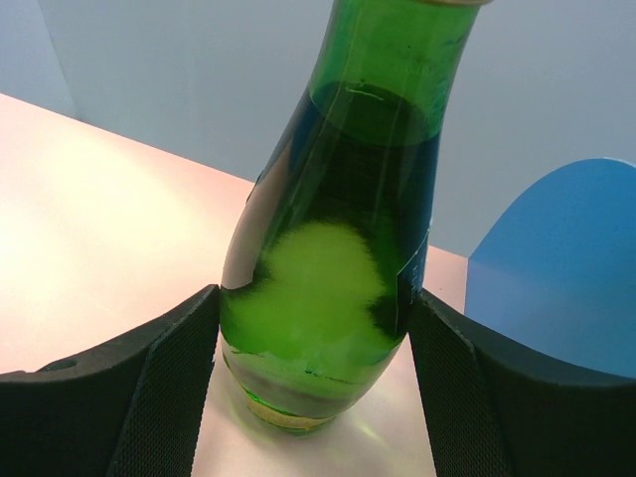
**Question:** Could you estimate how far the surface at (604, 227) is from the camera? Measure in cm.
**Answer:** 13.5 centimeters

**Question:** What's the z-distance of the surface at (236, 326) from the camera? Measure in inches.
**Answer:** 4.8 inches

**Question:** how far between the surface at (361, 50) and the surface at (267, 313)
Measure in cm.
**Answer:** 7.0 centimeters

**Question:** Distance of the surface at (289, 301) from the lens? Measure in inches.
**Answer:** 4.1 inches

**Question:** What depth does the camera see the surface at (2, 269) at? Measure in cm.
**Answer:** 20.0 centimeters

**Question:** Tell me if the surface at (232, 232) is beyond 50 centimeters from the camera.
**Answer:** Nope

